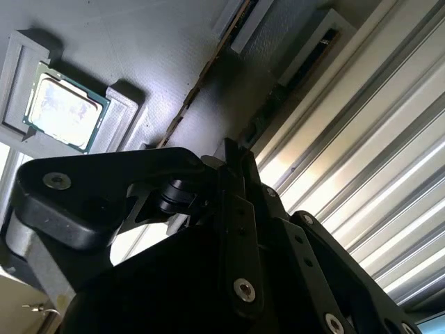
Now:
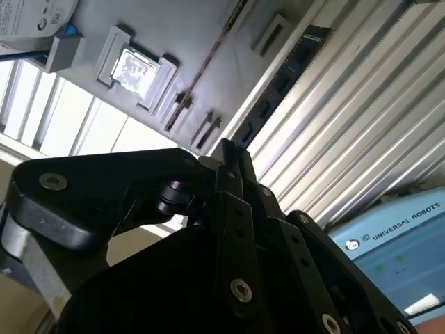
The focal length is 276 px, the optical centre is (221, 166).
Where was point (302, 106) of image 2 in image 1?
[350, 161]
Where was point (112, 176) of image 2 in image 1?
on the gripper
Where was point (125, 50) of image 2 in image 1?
[43, 76]
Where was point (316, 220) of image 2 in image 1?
hidden
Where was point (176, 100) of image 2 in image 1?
hidden
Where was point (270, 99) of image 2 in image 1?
moved
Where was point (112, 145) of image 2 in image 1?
hidden
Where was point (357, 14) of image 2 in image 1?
out of view
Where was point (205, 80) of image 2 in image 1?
[190, 123]
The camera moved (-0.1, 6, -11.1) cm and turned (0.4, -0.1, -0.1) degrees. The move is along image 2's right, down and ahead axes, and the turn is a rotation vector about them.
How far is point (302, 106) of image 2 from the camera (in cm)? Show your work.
Same point in image 1: (350, 161)
Lens distortion: small
Without the rotation = (350, 161) rotated by (-0.4, 0.1, 0.1) degrees = (351, 163)
Parallax in y = 163 - 106 = 57 px
Pixels from centre = 163 - 166 = -3 px
Depth = (focal length * move down - pixels from centre * move ahead) / parallax = (276 * 6 - (-3) * (-11.1)) / 57 = (1656 - 33.3) / 57 = 1622.7 / 57 = 28.5 cm
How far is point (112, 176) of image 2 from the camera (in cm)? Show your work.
Same point in image 1: it moves with the camera, so can't triangulate
Depth by eye ~ 8.4 cm
